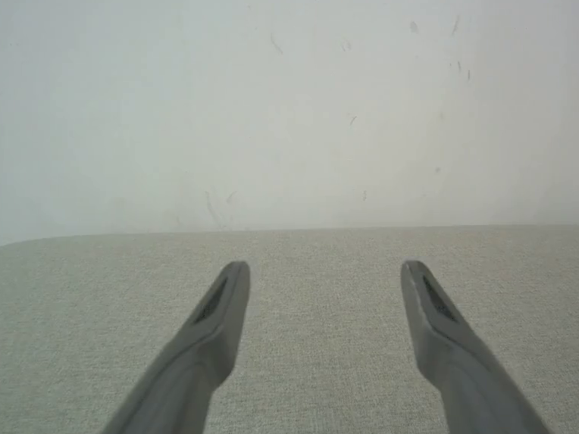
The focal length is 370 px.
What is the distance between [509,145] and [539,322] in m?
0.424

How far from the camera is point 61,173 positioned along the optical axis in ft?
2.079

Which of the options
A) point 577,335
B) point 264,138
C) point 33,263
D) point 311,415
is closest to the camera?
point 311,415

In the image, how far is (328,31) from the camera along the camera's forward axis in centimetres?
54.0

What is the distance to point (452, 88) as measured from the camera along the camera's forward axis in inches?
22.49

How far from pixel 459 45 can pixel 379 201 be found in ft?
0.919

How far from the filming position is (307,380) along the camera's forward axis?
10.22 inches

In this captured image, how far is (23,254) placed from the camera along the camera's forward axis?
0.475m

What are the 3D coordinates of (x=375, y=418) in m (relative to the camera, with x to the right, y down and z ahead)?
(0.054, 0.128, 0.230)

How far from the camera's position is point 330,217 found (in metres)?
0.666

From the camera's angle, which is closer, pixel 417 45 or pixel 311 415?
pixel 311 415

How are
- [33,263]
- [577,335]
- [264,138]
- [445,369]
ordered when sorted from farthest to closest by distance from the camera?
1. [264,138]
2. [33,263]
3. [577,335]
4. [445,369]

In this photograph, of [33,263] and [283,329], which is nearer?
[283,329]

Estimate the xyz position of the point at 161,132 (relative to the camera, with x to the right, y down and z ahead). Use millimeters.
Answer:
(-196, -130, 606)

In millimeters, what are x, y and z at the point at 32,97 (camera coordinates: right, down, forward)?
(-372, -175, 583)

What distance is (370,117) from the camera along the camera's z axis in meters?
0.592

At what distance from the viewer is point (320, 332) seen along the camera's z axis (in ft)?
0.989

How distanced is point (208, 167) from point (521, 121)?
53.3 centimetres

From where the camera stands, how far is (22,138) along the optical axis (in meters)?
0.610

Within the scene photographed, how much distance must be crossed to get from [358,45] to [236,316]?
1.801ft

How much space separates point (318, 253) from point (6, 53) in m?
0.523

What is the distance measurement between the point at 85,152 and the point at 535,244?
0.658 meters

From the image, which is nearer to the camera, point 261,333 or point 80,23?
point 261,333
